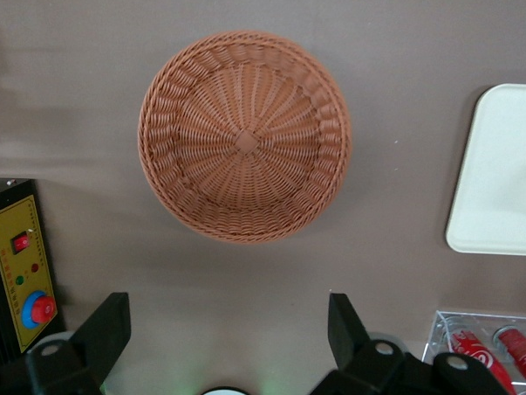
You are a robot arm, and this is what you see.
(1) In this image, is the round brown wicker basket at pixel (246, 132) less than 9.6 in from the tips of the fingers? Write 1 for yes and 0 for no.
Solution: 0
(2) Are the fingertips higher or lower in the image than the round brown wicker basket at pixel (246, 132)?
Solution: lower
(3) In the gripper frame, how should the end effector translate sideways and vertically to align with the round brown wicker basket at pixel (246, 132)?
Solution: left by 0.1 in; up by 3.1 in
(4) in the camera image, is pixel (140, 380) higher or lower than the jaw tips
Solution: lower
